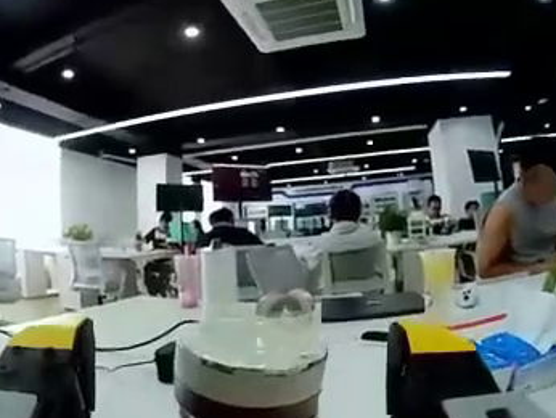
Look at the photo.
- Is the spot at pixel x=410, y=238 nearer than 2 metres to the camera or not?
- No
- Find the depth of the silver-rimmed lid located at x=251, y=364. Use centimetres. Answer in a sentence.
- The z-distance from the camera to the silver-rimmed lid located at x=251, y=364 is 9.6 centimetres.
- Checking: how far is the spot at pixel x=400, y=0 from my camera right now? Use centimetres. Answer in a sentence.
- The z-distance from the camera to the spot at pixel x=400, y=0 is 250.0 centimetres.
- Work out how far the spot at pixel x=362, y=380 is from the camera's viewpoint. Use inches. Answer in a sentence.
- The z-distance from the camera to the spot at pixel x=362, y=380 is 19.7 inches.
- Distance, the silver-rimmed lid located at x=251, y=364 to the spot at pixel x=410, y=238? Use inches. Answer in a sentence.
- A straight line from the silver-rimmed lid located at x=251, y=364 to the spot at pixel x=410, y=238 would be 120.6 inches long.
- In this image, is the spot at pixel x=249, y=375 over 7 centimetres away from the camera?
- Yes
